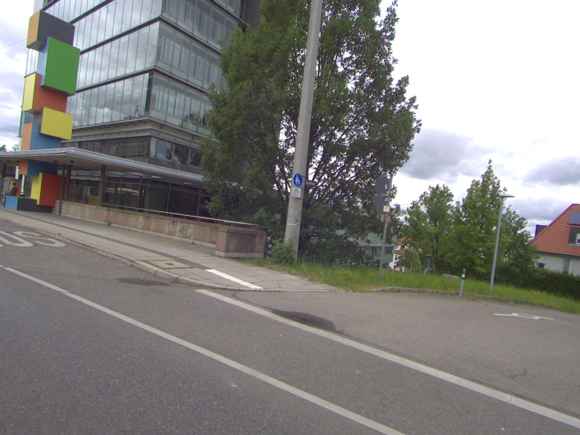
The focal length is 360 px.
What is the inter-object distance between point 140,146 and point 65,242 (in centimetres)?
1499

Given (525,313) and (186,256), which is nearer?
(186,256)

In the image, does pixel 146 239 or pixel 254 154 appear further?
pixel 254 154

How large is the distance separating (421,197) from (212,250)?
24.2 meters

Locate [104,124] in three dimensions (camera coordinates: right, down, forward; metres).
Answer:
(-14.00, -6.74, 27.01)

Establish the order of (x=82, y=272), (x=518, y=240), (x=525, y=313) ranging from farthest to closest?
(x=518, y=240) > (x=525, y=313) > (x=82, y=272)

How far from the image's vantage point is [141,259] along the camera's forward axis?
30.0ft

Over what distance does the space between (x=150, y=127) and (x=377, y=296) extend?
68.3 feet

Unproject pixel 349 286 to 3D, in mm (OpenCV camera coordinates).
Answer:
(1628, 1807, 9689)

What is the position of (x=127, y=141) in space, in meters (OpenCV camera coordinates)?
(-11.95, -5.41, 26.34)

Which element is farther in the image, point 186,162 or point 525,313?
point 186,162

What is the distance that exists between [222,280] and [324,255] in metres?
6.61

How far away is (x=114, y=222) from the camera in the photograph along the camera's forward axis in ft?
60.7

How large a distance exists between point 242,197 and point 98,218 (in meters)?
9.29

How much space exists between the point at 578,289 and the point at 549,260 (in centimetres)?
479

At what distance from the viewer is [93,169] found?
79.4 ft

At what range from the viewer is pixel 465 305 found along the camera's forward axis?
10136mm

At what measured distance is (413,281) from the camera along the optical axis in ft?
36.8

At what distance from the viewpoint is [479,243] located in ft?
74.7

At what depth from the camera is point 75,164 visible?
2214 centimetres

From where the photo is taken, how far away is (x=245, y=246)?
39.0 ft

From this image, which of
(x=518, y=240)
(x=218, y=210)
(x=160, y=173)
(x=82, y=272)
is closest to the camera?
(x=82, y=272)

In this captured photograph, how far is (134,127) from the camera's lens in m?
25.7
